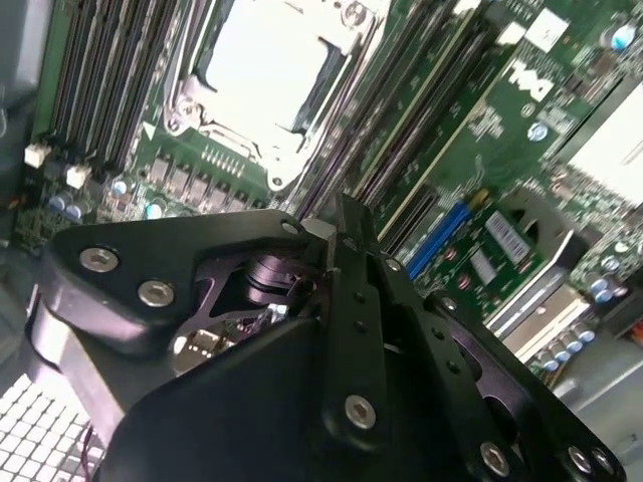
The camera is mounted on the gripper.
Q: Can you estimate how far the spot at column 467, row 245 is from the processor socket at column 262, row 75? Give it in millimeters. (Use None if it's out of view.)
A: approx. 117 mm
